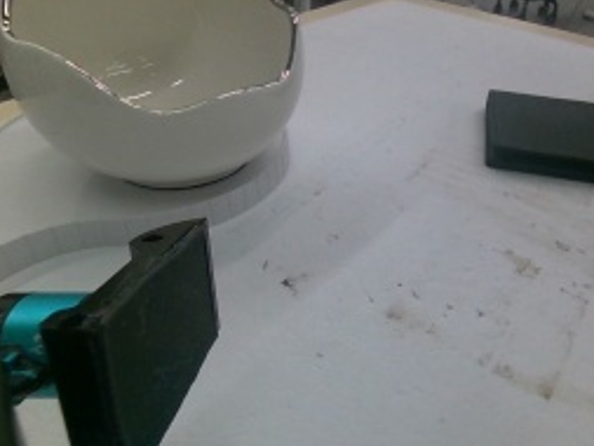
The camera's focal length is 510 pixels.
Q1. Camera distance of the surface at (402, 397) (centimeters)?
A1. Somewhere near 18.5 centimeters.

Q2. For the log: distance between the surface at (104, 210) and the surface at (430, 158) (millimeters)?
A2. My estimate is 195 millimeters.

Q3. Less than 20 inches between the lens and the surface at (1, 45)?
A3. Yes.

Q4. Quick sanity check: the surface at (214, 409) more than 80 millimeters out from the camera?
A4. Yes.

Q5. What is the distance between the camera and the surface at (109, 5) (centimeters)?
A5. About 28.5 centimeters from the camera.

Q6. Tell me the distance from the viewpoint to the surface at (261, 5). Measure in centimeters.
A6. I'd estimate 28.6 centimeters.

